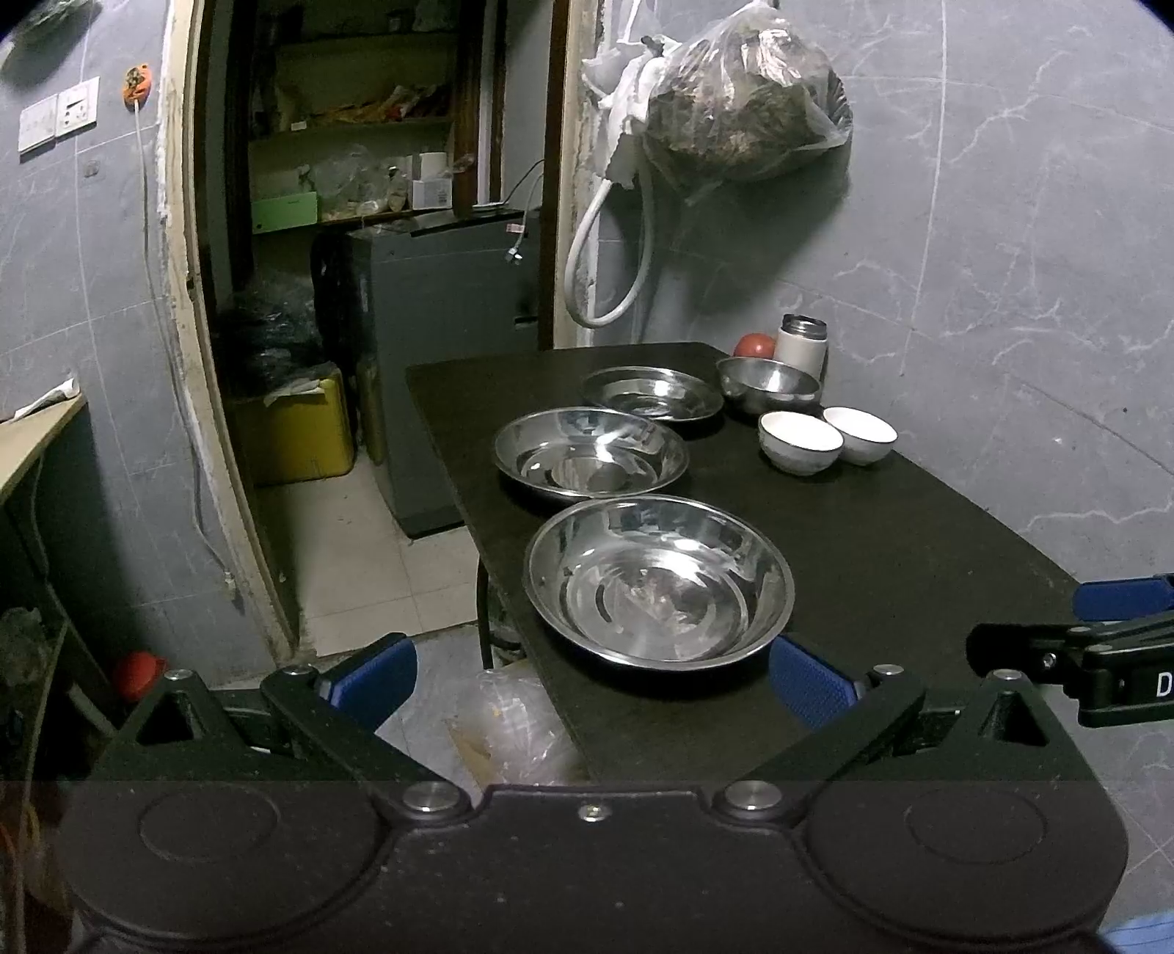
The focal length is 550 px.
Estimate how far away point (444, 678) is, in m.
1.157
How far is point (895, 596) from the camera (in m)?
0.361
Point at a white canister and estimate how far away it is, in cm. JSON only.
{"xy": [800, 346], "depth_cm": 63.1}
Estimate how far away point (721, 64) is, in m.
0.489
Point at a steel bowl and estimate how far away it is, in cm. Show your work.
Location: (654, 581)
Opposite edges: (524, 583), (793, 583)
Size in the image = 793 - 524 = 269 px
Real size ≈ 16.9 cm
Distance from the camera = focal length × real size / size in the image = 550 × 16.9 / 269 = 34.6 cm
